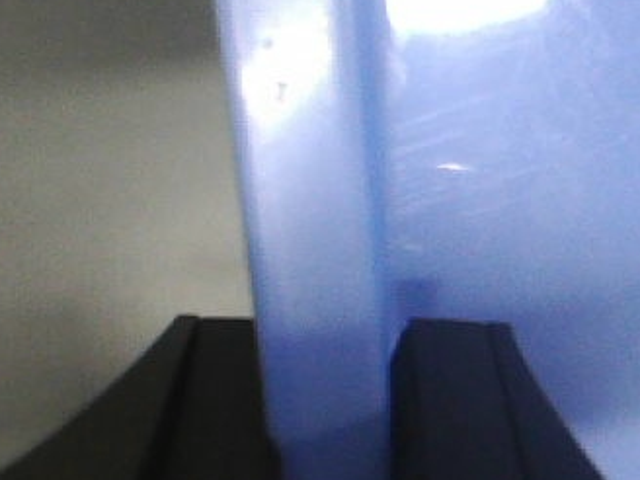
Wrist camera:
Question: How far does the camera sit from pixel (x=266, y=55)?
[A] 14 centimetres
[B] 9 centimetres
Answer: [B] 9 centimetres

Question: which is deeper pixel (x=361, y=12) or pixel (x=338, y=112)
[A] pixel (x=361, y=12)
[B] pixel (x=338, y=112)
Answer: [A] pixel (x=361, y=12)

Question: What is the depth value of pixel (x=272, y=227)?
[A] 19 centimetres
[B] 9 centimetres
Answer: [B] 9 centimetres

Question: Let me know the depth of pixel (x=332, y=153).
[A] 9 centimetres
[B] 13 centimetres
Answer: [A] 9 centimetres

Question: What depth does the camera see pixel (x=475, y=121) at?
[A] 20 centimetres
[B] 12 centimetres
Answer: [B] 12 centimetres

Question: Compute the depth of pixel (x=455, y=160) in camera coordinates.
[A] 4 centimetres
[B] 2 centimetres
[C] 13 centimetres
[D] 7 centimetres
Answer: [C] 13 centimetres

